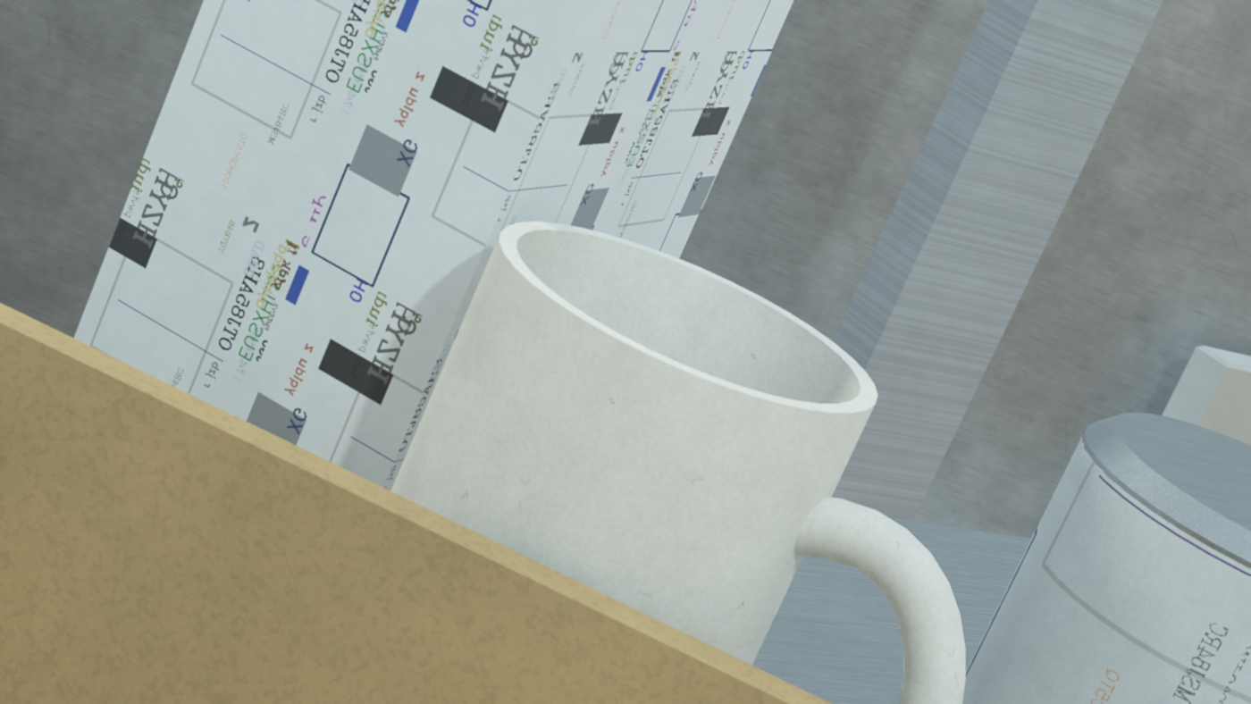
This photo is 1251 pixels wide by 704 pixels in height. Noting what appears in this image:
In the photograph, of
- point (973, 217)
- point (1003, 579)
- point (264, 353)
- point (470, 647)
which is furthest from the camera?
point (973, 217)

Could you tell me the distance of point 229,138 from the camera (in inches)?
20.14

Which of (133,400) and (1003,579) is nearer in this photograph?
(133,400)

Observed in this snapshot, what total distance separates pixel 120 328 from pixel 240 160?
40 mm

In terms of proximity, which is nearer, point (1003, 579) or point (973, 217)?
point (1003, 579)

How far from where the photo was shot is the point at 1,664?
46.0 centimetres

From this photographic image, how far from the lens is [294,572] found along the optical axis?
447 millimetres

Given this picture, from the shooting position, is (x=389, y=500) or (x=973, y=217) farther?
(x=973, y=217)

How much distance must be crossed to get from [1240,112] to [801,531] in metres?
2.416

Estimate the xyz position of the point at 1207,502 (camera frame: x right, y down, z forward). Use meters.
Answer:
(0.101, 0.026, 0.505)

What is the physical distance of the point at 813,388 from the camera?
1.619ft

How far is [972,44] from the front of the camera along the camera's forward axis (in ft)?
6.357

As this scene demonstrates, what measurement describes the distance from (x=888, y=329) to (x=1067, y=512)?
1.447 meters

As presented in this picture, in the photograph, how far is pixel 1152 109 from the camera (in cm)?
279.6

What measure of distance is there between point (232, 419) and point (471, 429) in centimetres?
3.8

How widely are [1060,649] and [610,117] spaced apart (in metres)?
0.124

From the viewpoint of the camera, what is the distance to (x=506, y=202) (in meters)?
0.492

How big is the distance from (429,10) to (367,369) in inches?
2.49

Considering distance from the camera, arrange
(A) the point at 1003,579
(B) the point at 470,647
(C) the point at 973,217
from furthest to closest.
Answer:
1. (C) the point at 973,217
2. (A) the point at 1003,579
3. (B) the point at 470,647

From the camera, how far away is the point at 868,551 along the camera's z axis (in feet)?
1.514

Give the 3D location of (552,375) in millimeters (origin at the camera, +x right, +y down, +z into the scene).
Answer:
(-11, 4, 448)

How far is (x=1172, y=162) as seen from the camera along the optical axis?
2813 mm

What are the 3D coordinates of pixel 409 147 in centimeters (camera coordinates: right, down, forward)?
(-3.7, -3.5, 49.8)
